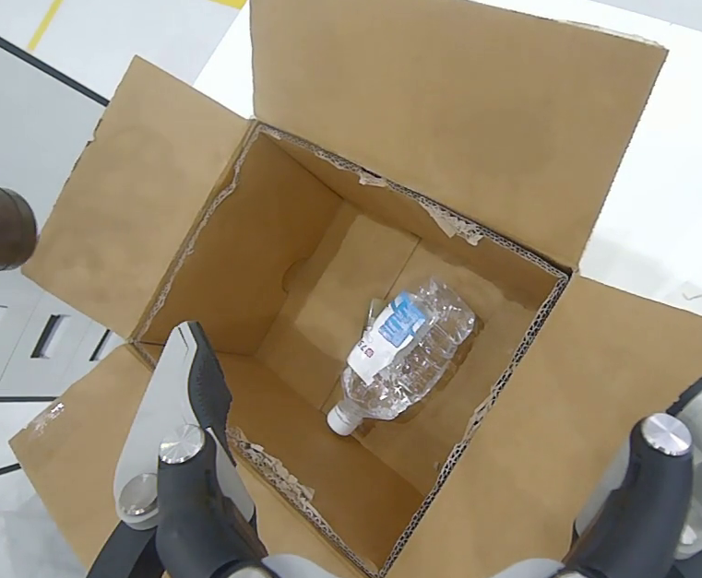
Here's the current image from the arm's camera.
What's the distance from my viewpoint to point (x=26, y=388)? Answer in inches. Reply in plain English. Measured from the camera, point (x=26, y=388) is 44.5 inches away.
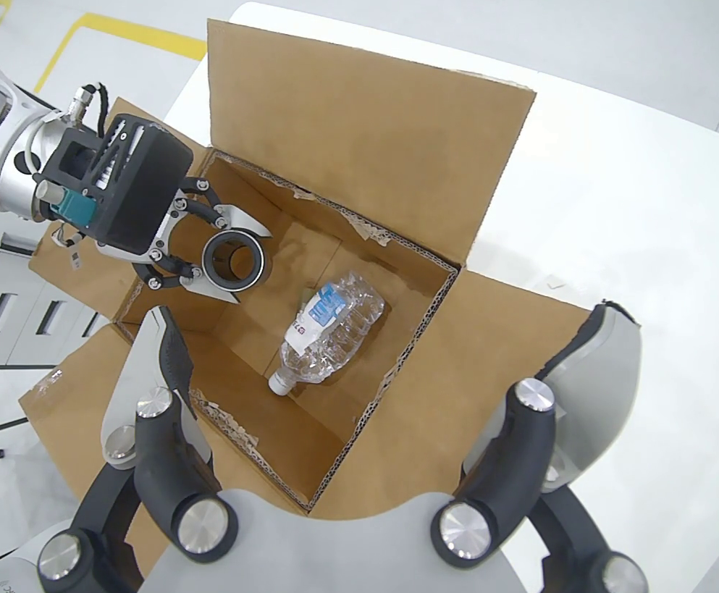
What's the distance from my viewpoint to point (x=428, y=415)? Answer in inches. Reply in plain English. Measured from the camera, point (x=428, y=415) is 9.4 inches away.
